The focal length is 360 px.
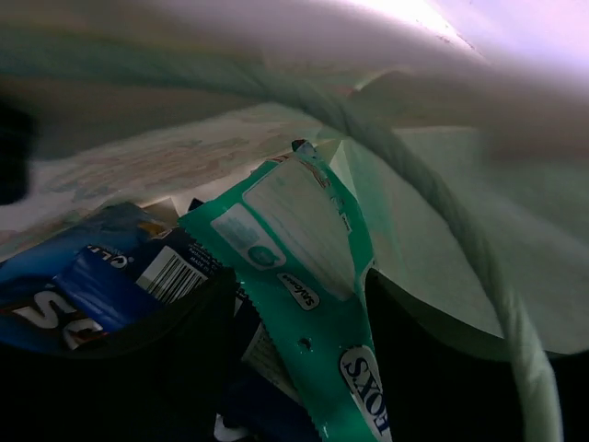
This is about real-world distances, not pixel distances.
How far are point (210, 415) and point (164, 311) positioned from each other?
37 mm

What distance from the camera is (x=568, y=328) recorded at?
0.973 feet

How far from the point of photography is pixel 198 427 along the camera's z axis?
0.315 feet

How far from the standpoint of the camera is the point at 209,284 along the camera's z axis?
12.2 centimetres

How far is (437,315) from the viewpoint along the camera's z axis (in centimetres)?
9.5

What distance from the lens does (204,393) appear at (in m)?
0.10

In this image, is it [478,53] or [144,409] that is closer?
[144,409]

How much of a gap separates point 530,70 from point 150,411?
44.6 cm

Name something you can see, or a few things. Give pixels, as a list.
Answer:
- teal-green packet (308, 249)
- green rope handle (466, 226)

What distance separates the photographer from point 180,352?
82 mm

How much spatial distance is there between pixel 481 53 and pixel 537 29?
66mm

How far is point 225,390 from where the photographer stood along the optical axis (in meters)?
0.12

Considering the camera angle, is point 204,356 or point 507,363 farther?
point 204,356

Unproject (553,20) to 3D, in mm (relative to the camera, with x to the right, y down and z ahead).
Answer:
(262, -215, 373)

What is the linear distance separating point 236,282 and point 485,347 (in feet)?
0.30

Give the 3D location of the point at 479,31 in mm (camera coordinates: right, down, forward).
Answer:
(187, -206, 377)

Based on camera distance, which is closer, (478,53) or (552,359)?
(552,359)

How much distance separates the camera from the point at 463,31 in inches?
14.85
